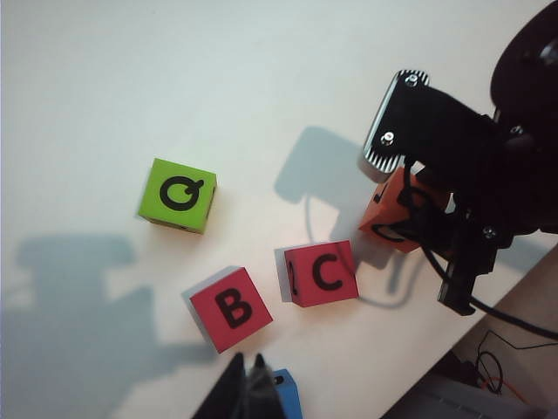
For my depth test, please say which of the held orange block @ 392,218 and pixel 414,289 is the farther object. Pixel 414,289.
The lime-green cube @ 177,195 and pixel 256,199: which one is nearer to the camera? The lime-green cube @ 177,195.
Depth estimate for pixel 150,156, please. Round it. 38 cm.
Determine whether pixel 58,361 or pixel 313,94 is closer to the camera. Pixel 58,361.
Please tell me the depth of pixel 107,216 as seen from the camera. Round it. 37 cm.
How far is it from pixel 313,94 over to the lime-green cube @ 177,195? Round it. 18 cm.
